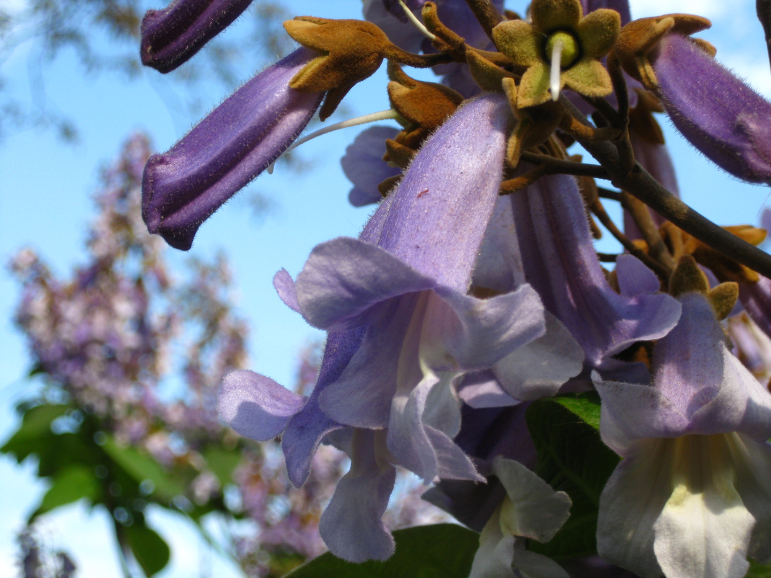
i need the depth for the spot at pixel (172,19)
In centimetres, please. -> Around 16.5 cm.
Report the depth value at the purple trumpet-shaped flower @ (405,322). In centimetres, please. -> About 14.0 cm.
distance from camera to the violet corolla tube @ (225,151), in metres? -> Roughly 0.153 m from the viewpoint.
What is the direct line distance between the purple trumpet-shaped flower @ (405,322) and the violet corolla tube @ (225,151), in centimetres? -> I get 3.7 cm.
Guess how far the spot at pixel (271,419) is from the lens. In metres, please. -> Looks like 0.143 m.
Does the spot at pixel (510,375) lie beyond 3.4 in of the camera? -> Yes.
